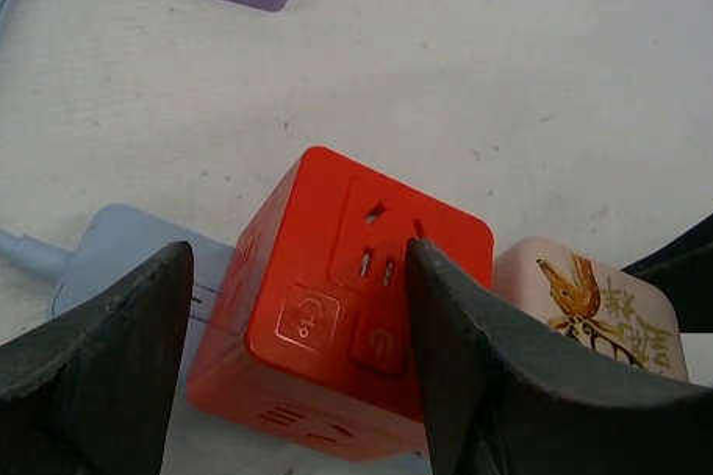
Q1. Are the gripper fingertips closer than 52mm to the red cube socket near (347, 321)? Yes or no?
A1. Yes

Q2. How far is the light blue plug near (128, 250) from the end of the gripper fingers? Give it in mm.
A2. 70mm

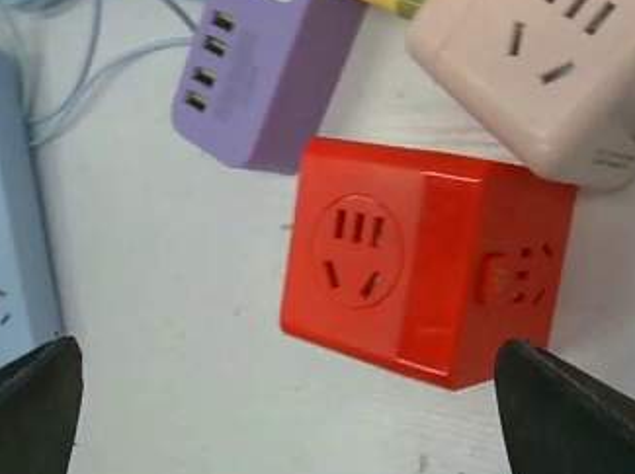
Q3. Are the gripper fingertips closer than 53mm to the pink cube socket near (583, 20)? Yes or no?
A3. No

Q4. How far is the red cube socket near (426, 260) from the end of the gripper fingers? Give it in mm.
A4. 59mm

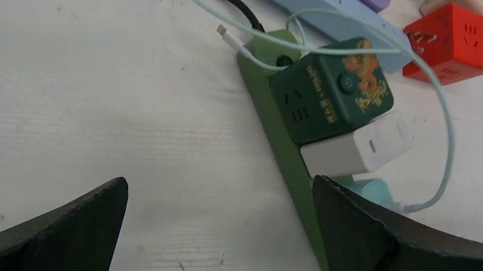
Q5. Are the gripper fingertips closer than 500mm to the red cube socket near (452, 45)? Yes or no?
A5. Yes

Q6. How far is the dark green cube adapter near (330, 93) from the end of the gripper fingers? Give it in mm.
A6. 94mm

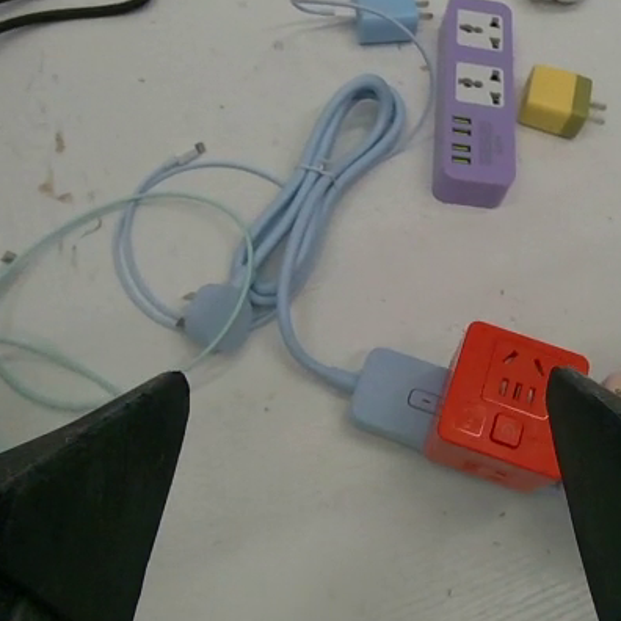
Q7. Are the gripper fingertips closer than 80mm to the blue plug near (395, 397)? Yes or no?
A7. No

